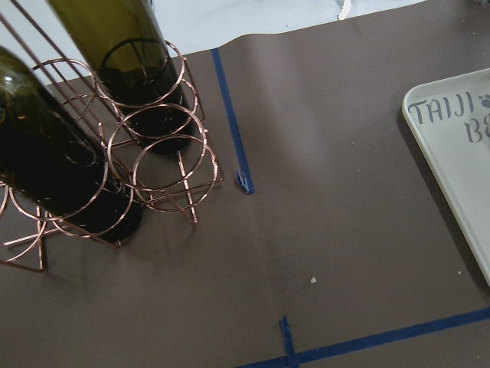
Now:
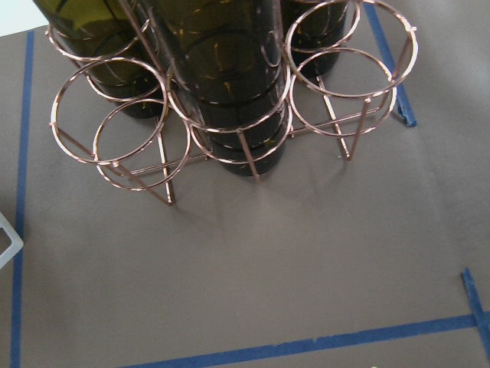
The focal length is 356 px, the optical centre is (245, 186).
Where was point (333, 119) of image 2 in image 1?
[186, 189]
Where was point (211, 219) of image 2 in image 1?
[77, 282]
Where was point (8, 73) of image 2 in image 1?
out of view
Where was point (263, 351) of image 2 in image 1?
out of view
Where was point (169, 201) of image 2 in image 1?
[41, 268]
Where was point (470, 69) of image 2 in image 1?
[300, 142]
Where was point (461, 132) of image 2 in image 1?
[289, 197]
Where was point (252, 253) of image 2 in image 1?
[109, 311]
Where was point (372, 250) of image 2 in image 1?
[210, 303]
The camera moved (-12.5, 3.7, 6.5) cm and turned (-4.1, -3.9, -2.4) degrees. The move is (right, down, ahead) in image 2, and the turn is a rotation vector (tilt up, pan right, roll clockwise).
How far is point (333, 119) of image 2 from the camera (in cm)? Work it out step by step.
Same point in image 1: (186, 189)
Lens distortion: small
Corrected for the turn = (186, 189) rotated by (4.1, 3.9, 2.4) degrees = (211, 162)
Disparity in x = 211 - 333 = -122 px
Pixels from centre = 211 - 245 = -34 px
Depth = (focal length * move right - pixels from centre * move ahead) / disparity = (356 * (-12.5) - (-34) * 6.5) / (-122) = (-4450 - (-221)) / (-122) = -4229 / (-122) = 34.7 cm
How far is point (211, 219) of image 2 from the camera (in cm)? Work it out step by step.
Same point in image 1: (77, 282)
Lens distortion: small
Corrected for the turn = (77, 282) rotated by (4.1, 3.9, 2.4) degrees = (105, 247)
Disparity in x = 105 - 211 = -106 px
Pixels from centre = 105 - 245 = -140 px
Depth = (focal length * move right - pixels from centre * move ahead) / disparity = (356 * (-12.5) - (-140) * 6.5) / (-106) = (-4450 - (-910)) / (-106) = -3540 / (-106) = 33.4 cm
